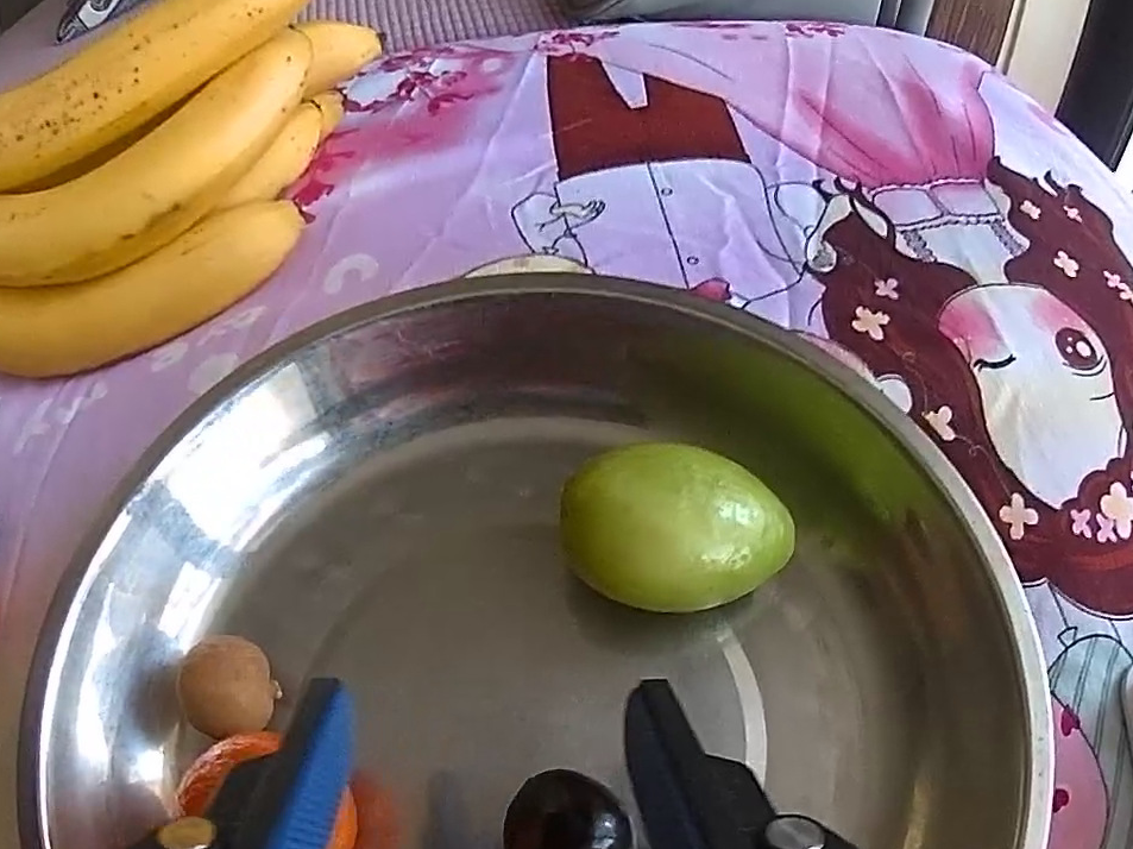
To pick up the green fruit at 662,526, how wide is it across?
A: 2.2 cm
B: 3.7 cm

B: 3.7 cm

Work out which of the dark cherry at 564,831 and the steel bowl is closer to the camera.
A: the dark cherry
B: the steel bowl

A: the dark cherry

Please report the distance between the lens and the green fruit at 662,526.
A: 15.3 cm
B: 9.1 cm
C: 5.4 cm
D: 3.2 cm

A: 15.3 cm

